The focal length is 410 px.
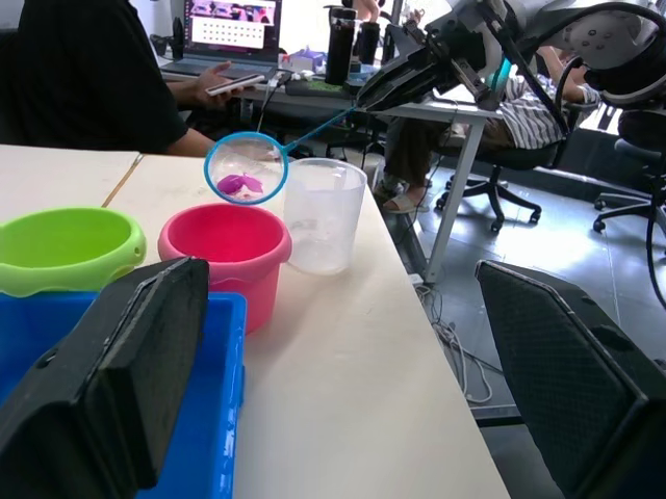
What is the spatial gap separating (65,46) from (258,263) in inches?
32.72

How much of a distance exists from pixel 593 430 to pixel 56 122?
1.08 meters

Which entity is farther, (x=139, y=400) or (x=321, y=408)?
(x=321, y=408)

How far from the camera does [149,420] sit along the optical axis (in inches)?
2.50

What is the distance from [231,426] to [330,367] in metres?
0.14

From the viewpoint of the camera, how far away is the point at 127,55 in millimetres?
848

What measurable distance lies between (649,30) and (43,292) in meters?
0.49

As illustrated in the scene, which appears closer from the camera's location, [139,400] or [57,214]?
[139,400]

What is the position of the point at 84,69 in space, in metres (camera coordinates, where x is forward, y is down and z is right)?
(0.840, -0.376, -0.513)

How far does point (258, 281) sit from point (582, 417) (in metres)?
0.29

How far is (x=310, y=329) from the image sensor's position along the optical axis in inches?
15.18

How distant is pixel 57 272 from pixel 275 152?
8.57 inches

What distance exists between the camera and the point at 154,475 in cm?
6.6

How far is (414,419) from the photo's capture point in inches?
12.34

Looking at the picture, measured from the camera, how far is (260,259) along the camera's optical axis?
32.1cm

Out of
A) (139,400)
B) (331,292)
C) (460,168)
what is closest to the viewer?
(139,400)

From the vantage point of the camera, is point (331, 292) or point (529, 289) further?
point (331, 292)

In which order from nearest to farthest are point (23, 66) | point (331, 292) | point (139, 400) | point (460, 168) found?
point (139, 400) < point (331, 292) < point (23, 66) < point (460, 168)

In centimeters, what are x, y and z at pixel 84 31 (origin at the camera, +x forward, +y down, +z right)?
(81.5, -44.1, -49.9)

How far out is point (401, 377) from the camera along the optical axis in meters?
0.35

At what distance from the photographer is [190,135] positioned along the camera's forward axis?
93.1 cm

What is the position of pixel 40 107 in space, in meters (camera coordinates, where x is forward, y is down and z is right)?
(0.868, -0.306, -0.627)

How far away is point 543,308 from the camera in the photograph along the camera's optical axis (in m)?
0.07
